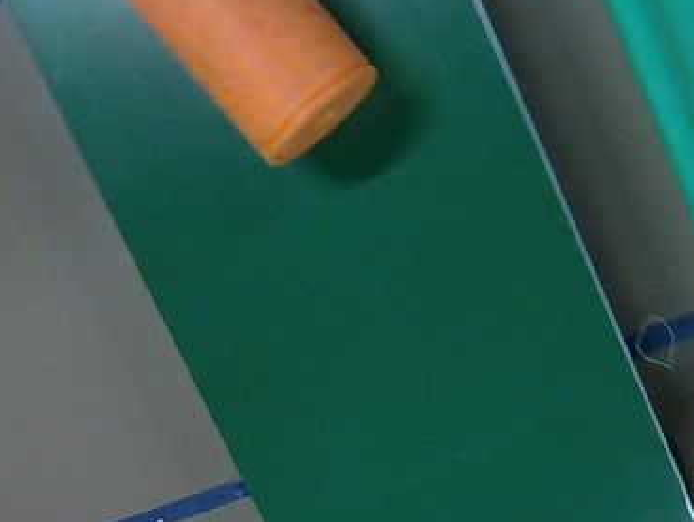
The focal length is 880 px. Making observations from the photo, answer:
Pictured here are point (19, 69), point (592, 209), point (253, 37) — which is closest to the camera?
point (253, 37)

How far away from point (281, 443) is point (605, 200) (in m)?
0.159

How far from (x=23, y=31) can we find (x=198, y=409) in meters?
0.177

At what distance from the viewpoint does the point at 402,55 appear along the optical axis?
292mm

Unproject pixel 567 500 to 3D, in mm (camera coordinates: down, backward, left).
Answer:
(85, -304, -78)

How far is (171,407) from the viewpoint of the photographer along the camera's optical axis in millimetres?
410

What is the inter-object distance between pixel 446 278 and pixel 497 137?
0.165 ft

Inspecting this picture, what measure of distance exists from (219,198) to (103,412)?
155 millimetres

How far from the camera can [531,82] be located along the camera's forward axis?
1.138ft

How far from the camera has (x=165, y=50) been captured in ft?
1.019

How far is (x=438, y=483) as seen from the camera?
31.4 centimetres

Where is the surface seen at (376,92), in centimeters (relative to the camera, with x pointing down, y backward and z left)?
(-5.6, -29.7, -1.0)

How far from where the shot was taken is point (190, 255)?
0.320 metres

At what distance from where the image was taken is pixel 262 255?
1.032 ft

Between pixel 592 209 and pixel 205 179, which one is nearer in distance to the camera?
pixel 205 179

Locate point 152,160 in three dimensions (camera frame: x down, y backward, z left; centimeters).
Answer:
(-3.5, -31.7, 6.8)

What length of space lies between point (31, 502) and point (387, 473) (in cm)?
20.9

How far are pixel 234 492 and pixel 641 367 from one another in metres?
0.193

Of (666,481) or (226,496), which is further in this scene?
(226,496)

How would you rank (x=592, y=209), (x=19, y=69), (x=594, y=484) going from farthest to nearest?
1. (x=19, y=69)
2. (x=592, y=209)
3. (x=594, y=484)

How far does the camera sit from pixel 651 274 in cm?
34.8

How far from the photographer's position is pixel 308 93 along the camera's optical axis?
0.274 m

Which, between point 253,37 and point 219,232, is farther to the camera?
point 219,232
